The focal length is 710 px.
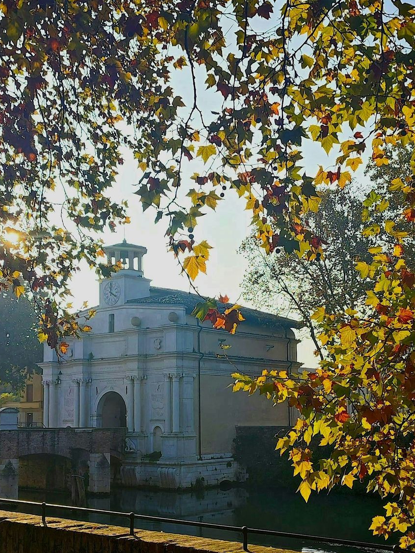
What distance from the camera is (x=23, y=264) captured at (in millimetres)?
7473

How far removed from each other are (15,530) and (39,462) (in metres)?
33.5

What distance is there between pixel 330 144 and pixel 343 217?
2585 cm

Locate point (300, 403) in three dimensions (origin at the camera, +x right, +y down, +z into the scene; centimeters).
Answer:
(58, 80, 454)

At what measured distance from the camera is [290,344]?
4494cm

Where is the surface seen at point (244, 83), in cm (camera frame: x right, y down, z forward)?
(27, -138, 504)

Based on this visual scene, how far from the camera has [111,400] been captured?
41.7 metres

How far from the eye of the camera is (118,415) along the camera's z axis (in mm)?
42509

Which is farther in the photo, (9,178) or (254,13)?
(9,178)

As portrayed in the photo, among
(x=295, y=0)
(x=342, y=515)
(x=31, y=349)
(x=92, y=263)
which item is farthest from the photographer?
(x=31, y=349)

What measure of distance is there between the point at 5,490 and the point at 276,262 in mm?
16159

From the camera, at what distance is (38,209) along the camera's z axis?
7734 millimetres

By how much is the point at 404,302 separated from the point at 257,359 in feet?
122

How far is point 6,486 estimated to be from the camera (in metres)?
32.9

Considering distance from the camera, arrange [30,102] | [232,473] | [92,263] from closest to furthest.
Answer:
[30,102], [92,263], [232,473]

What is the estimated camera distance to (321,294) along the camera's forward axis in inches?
1114

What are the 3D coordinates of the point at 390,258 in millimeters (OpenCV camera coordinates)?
(1491, -149, 5825)

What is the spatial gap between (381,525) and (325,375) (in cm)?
202

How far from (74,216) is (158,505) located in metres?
25.8

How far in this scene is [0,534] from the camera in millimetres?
7350

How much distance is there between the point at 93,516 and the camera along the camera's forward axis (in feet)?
98.3

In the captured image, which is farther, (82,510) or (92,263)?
(92,263)

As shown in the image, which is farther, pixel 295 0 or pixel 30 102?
pixel 30 102
